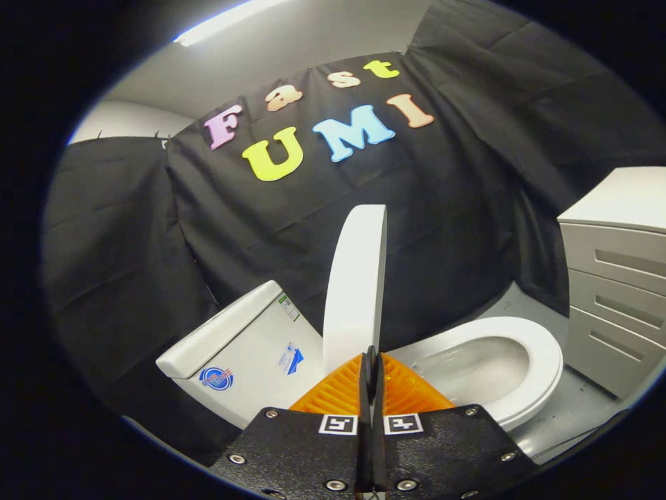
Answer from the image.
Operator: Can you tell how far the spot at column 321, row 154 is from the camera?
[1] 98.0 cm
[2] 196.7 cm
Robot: 1
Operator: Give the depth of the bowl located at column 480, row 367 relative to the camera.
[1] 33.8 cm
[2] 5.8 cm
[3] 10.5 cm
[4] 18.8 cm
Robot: 1
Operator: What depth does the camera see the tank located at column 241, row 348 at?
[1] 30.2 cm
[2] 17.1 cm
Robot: 1
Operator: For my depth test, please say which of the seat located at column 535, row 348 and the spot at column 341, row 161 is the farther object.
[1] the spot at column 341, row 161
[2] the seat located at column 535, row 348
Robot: 1
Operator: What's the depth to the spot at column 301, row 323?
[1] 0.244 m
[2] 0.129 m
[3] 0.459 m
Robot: 3
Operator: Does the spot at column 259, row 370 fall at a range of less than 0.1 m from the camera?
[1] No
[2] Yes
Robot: 1
